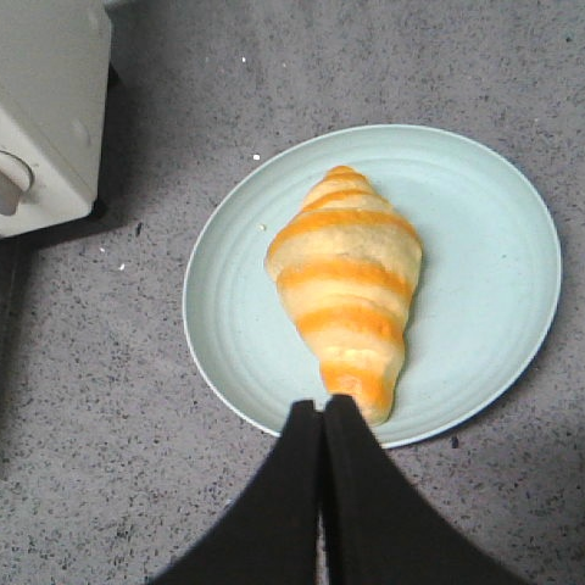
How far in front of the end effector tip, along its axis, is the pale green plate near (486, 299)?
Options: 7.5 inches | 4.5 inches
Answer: 7.5 inches
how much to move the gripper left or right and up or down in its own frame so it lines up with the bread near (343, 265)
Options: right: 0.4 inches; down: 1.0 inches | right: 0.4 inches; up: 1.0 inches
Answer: right: 0.4 inches; down: 1.0 inches
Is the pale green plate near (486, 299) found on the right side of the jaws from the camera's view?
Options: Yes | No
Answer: Yes
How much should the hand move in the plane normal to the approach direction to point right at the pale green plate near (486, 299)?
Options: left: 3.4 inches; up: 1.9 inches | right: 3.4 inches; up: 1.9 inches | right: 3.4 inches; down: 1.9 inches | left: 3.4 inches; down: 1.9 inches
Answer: right: 3.4 inches; down: 1.9 inches
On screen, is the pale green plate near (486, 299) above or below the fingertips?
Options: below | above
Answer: above
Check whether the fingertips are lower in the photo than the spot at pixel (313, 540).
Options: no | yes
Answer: no
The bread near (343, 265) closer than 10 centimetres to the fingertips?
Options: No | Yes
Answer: No
